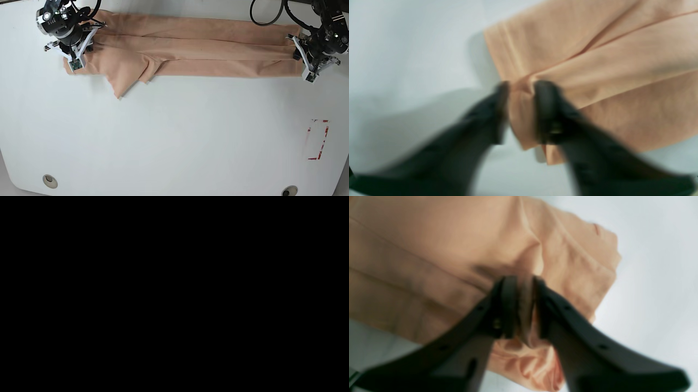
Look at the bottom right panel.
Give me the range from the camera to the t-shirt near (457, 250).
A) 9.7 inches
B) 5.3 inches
B
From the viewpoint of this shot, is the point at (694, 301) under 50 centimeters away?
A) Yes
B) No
A
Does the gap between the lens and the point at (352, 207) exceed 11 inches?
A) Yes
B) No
B
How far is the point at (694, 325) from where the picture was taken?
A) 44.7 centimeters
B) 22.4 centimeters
B
